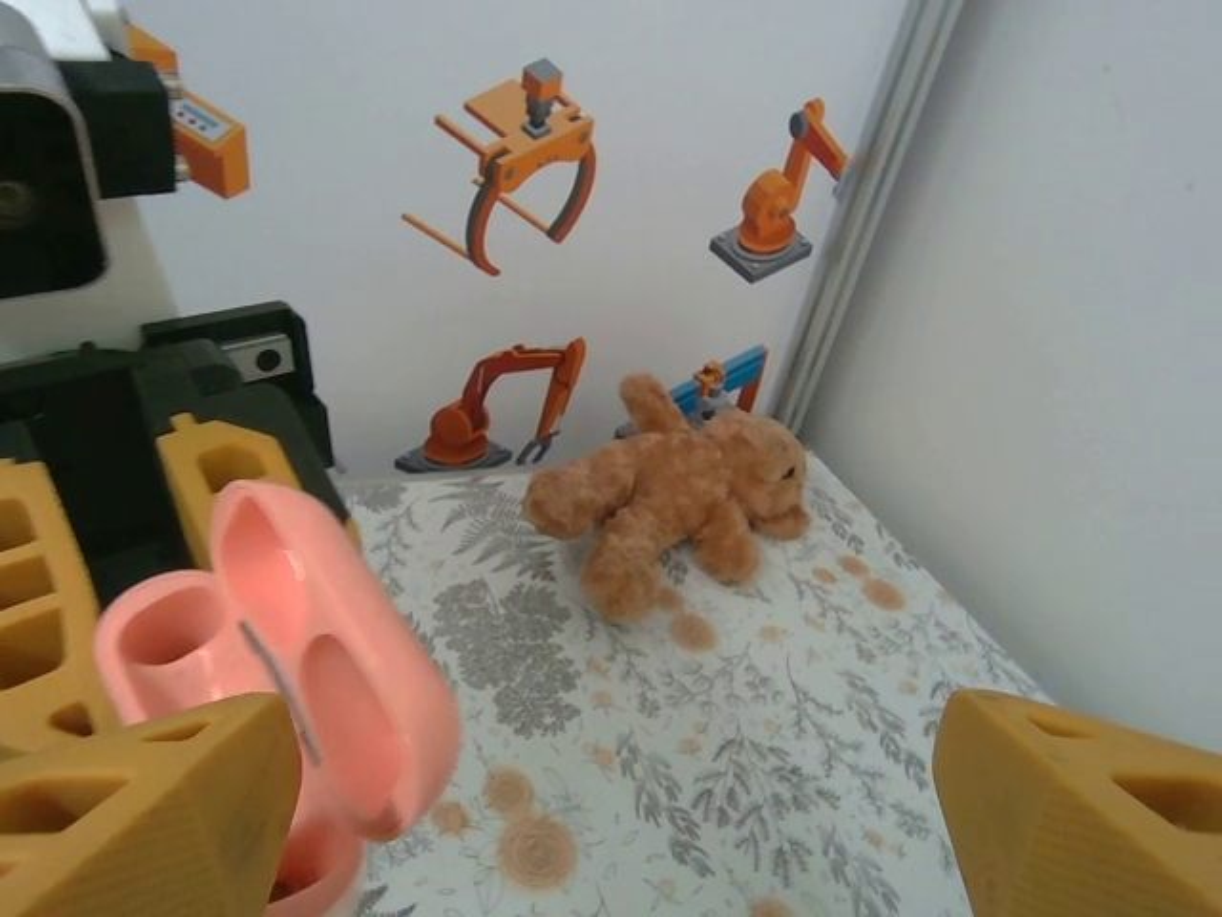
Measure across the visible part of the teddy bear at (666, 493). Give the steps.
Actual span ≈ 16.8 cm
Opposite edges: (614, 441), (750, 578)
Span in pixels = √((750 - 614)² + (578 - 441)²) = 193 px
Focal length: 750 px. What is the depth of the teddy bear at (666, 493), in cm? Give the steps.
Distance from the camera = focal length · actual span / span in pixels = 750 · 16.8 / 193 = 65.3 cm
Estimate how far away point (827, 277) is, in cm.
83.0
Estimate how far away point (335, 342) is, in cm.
68.2
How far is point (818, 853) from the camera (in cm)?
47.3
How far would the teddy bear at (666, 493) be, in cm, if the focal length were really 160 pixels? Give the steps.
Distance from the camera = focal length · actual span / span in pixels = 160 · 16.8 / 193 = 13.9 cm
